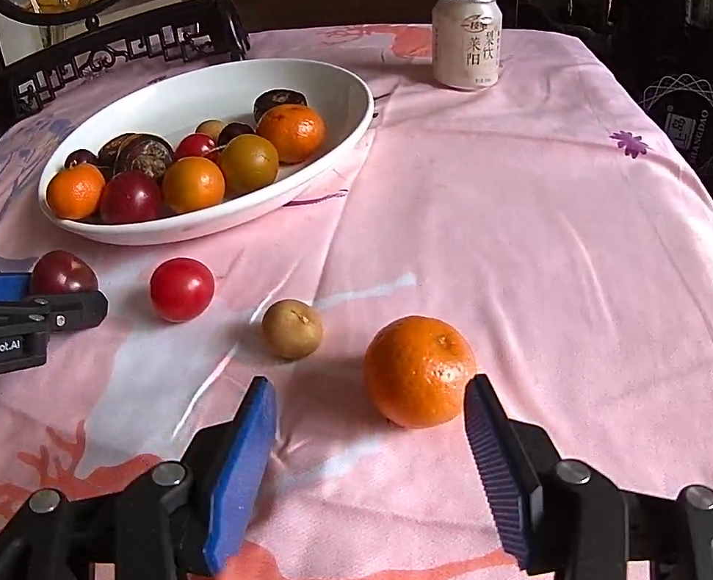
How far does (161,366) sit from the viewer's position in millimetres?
194

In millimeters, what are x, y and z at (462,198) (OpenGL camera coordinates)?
(63, 54, -260)

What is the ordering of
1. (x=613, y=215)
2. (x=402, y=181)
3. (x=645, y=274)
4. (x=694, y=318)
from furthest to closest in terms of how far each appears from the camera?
(x=402, y=181), (x=613, y=215), (x=645, y=274), (x=694, y=318)

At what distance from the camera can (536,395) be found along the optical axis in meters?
0.167

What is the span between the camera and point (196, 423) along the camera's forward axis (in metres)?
0.173

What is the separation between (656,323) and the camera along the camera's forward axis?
0.179 meters

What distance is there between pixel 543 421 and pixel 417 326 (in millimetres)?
63

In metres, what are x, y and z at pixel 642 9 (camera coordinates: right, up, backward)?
(1.692, 1.657, -1.909)

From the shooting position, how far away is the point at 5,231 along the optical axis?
11.21 inches

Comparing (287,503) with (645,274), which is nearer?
(287,503)

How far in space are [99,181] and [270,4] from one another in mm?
1087

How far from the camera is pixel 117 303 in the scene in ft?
0.738

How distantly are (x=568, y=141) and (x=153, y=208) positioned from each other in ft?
0.917

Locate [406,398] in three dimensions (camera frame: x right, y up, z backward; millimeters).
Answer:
(16, -36, -147)

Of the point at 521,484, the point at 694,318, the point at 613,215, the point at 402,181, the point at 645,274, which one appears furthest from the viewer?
the point at 402,181

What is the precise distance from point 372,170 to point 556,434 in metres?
0.201

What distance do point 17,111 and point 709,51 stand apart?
2.501m

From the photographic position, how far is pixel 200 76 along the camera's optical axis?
1.249ft

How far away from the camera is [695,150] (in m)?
0.902

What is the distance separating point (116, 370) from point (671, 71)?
47.82 inches

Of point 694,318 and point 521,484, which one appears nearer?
point 521,484

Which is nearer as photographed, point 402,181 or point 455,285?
point 455,285

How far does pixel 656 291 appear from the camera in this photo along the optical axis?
0.628ft
